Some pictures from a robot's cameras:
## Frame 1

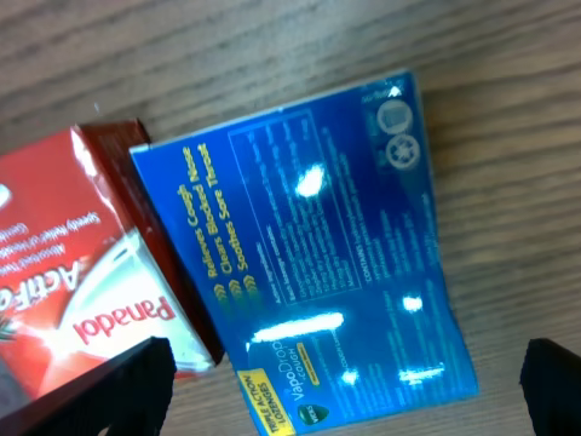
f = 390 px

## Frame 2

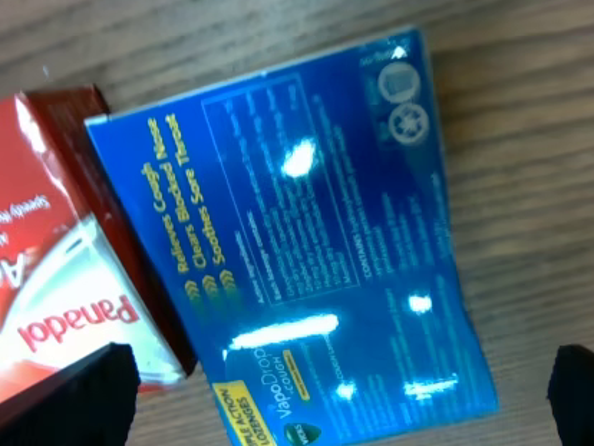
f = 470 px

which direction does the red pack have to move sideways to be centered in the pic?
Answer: right
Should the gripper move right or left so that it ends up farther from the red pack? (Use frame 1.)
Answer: right
